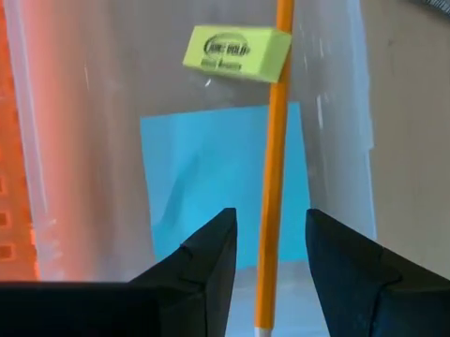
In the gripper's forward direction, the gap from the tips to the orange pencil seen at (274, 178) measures 1 cm.
